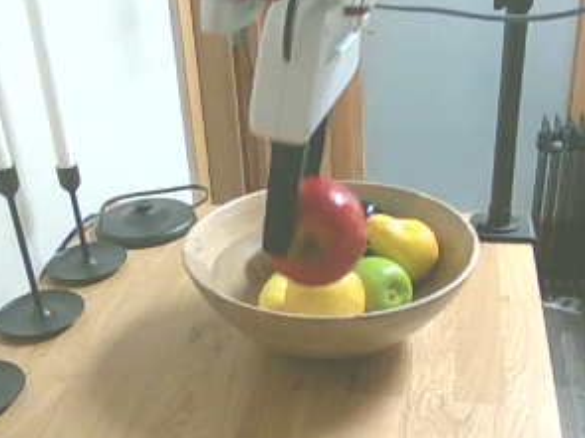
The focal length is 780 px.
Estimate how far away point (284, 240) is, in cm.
55.0
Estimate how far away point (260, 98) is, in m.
0.442
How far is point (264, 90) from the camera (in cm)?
44.0
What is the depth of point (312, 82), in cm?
43.4
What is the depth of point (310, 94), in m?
0.436
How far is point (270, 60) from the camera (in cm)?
43.4
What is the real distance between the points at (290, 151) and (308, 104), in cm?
7.1
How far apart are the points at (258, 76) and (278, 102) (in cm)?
1.8
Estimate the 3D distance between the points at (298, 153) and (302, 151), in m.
0.003
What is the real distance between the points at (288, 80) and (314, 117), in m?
0.033
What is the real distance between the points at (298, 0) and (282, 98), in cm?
5.3
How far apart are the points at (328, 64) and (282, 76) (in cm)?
4.7
